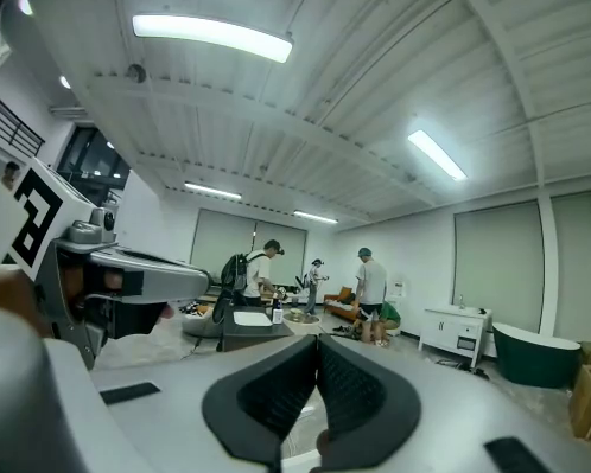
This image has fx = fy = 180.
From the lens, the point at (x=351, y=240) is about 5210 millimetres away.
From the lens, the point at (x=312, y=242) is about 5764 millimetres away.
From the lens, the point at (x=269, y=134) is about 2233 millimetres away.
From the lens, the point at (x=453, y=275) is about 2387 millimetres away.
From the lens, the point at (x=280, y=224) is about 5649 millimetres away.
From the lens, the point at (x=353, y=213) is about 4364 millimetres away.
